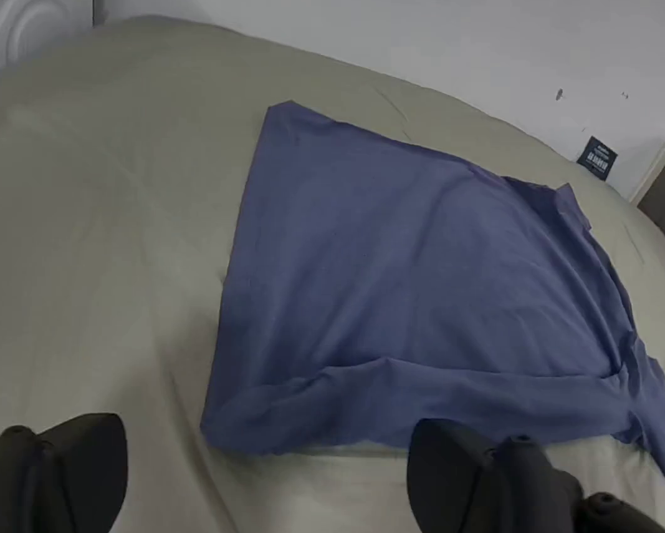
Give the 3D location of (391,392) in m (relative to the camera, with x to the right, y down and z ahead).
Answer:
(0.040, 0.081, 0.220)

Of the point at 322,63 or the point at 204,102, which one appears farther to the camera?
the point at 322,63

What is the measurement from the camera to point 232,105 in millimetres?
471

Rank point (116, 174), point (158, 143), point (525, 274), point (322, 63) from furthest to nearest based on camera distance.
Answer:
point (322, 63) > point (525, 274) > point (158, 143) > point (116, 174)

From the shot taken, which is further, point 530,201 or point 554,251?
point 530,201

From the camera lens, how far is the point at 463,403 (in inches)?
9.23

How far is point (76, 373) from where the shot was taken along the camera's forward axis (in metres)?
0.175

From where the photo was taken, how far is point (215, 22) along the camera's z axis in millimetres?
913

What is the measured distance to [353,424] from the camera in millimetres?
210

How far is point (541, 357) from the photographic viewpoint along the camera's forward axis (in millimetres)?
310

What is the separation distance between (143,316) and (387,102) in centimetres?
66.9

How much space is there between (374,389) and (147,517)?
15.5cm

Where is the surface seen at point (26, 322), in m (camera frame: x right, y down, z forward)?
(-0.211, 0.040, 0.180)

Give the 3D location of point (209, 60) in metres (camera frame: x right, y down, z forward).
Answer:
(-0.230, -0.414, 0.598)

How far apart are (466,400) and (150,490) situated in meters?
0.214

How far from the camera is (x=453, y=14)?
86.8 cm

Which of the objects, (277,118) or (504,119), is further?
(504,119)

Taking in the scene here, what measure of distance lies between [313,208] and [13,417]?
1.031 ft

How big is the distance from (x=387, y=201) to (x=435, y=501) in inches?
13.81

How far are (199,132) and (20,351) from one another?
0.324m

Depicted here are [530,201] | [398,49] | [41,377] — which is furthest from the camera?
[398,49]

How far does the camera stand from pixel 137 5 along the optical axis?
2.778 ft

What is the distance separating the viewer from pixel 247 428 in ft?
0.615
